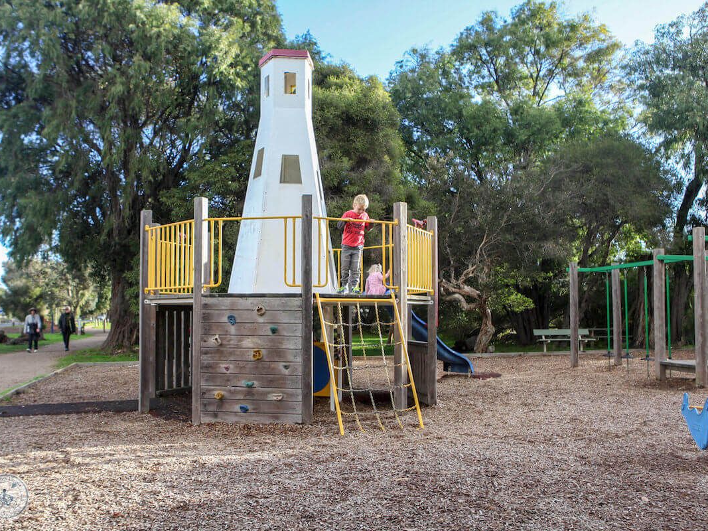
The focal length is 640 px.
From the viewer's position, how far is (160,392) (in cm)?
1053

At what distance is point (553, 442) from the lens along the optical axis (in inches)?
263

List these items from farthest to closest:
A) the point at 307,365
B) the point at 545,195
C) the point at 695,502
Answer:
the point at 545,195 → the point at 307,365 → the point at 695,502

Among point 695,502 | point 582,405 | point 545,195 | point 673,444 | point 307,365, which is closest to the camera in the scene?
point 695,502

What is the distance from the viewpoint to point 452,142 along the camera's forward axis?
959 inches

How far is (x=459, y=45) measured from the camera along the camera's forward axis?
2756cm

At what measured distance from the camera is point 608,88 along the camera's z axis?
2839cm

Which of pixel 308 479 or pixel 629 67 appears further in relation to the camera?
pixel 629 67

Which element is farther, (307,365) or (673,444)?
(307,365)

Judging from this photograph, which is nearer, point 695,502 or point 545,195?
point 695,502

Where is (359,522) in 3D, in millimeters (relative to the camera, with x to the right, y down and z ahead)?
(36, 1702, 4211)

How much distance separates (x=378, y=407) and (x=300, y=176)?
4.12 metres

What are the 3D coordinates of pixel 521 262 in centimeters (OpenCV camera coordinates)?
(531, -10, 2009)

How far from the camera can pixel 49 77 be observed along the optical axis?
20.1 m

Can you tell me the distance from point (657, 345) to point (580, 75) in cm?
2030

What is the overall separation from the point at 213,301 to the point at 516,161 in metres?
17.1

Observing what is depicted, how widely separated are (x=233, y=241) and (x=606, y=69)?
1987cm

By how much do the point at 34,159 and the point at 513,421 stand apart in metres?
18.6

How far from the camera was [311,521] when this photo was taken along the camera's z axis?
4246 millimetres

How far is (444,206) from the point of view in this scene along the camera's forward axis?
20.6 metres

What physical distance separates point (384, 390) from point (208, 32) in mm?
14868

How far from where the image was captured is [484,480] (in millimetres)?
5149

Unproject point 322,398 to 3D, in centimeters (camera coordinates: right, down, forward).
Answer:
(-51, 219, 1047)
